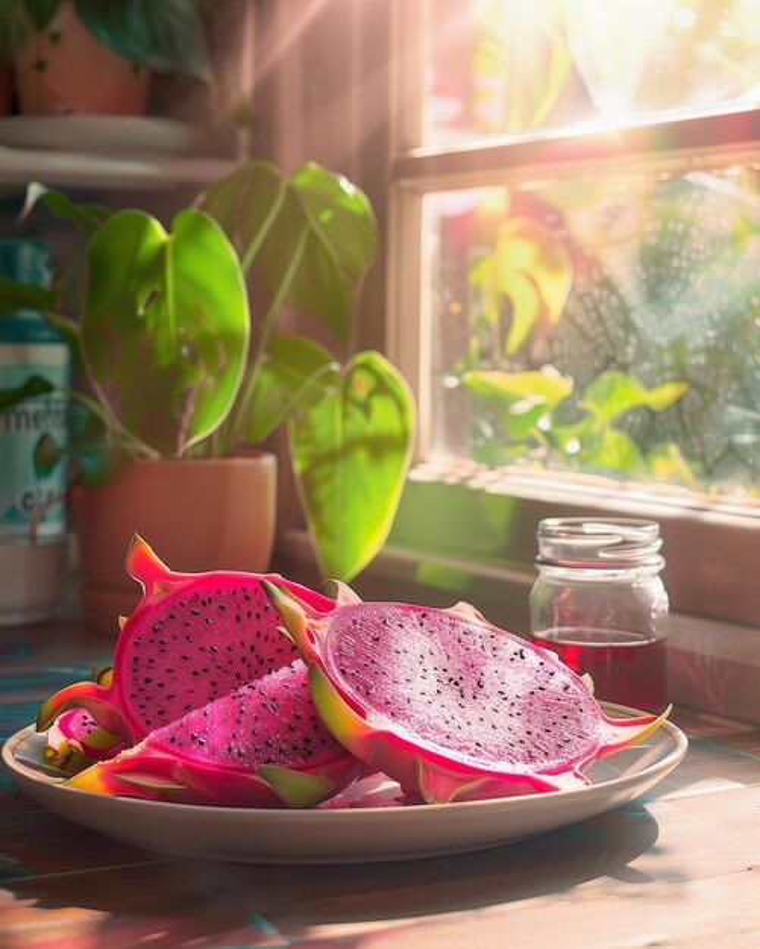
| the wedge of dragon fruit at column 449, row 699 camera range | 84.2 cm |
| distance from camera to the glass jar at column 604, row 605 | 101.8 cm |
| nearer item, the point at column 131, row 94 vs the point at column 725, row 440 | the point at column 725, row 440 |
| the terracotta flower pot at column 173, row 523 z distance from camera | 119.5 cm |
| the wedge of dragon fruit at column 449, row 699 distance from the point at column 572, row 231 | 42.3 cm |
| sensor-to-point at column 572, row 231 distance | 121.0 cm |
